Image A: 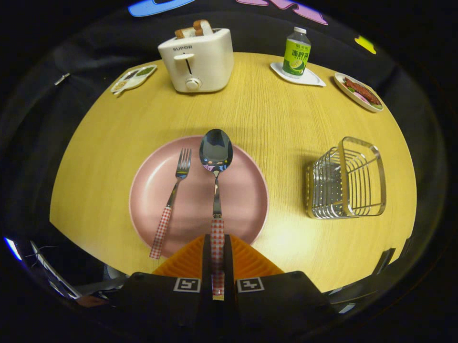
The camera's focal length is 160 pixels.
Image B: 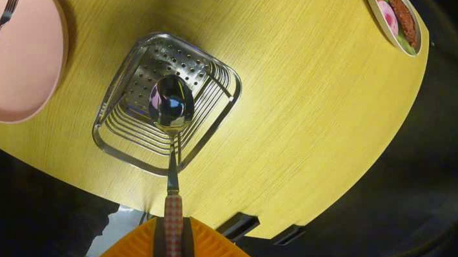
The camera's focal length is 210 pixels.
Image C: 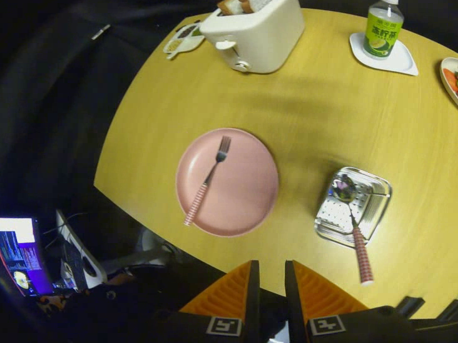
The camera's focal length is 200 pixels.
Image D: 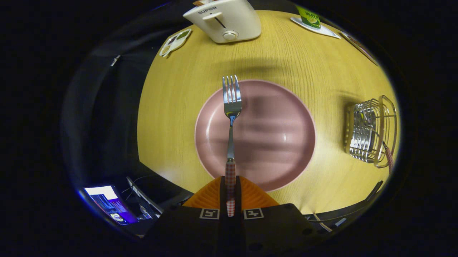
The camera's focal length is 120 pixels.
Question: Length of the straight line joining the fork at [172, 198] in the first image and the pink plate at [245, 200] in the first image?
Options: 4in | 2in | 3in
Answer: 4in

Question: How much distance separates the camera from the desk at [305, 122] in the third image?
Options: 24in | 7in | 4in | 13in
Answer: 13in

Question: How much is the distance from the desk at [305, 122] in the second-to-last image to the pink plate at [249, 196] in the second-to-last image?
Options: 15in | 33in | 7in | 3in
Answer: 7in

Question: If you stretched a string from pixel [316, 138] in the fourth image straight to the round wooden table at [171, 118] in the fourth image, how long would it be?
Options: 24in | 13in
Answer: 13in

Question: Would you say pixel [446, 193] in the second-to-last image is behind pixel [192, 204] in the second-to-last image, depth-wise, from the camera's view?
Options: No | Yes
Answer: No

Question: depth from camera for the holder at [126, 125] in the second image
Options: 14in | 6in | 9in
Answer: 9in

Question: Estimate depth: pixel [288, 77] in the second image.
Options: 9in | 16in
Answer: 9in

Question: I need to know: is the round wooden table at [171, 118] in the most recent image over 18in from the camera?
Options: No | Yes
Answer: No

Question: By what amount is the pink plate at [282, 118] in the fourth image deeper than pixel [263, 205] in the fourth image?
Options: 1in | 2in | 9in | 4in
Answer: 4in

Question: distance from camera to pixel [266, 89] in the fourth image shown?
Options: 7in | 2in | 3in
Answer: 7in

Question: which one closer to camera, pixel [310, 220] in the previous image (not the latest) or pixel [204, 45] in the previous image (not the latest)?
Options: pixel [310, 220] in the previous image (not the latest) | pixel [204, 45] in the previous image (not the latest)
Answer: pixel [310, 220] in the previous image (not the latest)

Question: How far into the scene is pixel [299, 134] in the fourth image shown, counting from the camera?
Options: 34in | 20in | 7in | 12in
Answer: 7in

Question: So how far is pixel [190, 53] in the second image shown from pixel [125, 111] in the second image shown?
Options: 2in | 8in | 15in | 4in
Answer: 4in

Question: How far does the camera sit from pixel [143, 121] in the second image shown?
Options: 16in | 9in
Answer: 9in

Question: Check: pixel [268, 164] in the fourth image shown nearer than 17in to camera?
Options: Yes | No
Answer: Yes

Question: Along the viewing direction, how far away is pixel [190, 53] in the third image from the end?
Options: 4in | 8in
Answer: 8in

